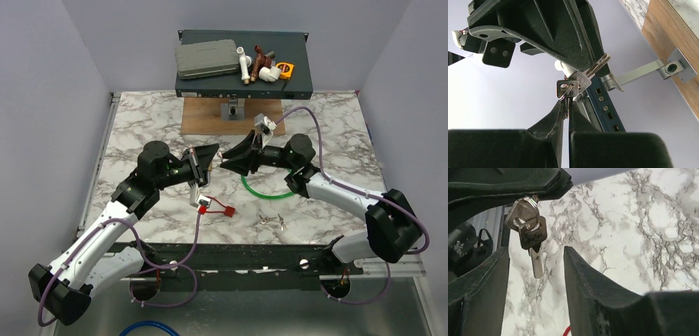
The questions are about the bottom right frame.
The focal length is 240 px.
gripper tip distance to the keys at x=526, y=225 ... 27 mm
